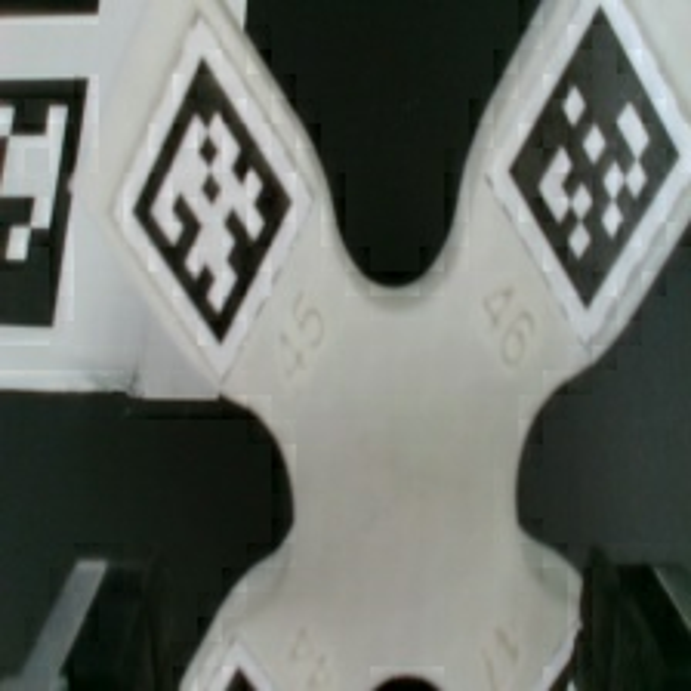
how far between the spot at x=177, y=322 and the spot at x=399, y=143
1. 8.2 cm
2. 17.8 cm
1
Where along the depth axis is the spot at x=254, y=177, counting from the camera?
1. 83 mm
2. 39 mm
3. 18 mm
1
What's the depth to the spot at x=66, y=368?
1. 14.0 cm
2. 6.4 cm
1
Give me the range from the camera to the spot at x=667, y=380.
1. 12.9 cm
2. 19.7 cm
1
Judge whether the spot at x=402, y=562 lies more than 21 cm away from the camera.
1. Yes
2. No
2
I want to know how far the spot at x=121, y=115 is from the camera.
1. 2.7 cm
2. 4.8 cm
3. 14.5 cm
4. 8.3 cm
4
